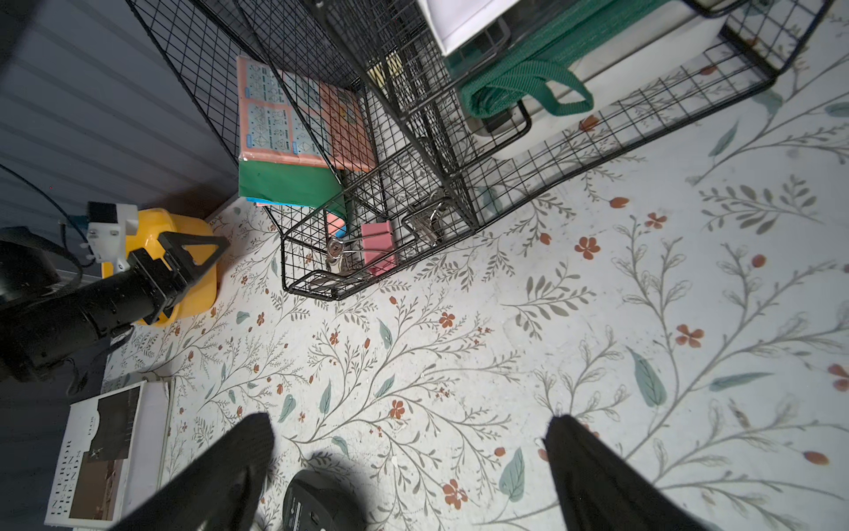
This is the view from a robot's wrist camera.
Can you tell me the distance from the gripper's fingers to the black mouse at column 322, row 501? Tell me briefly.
Answer:
Around 23.2 centimetres, I'd say.
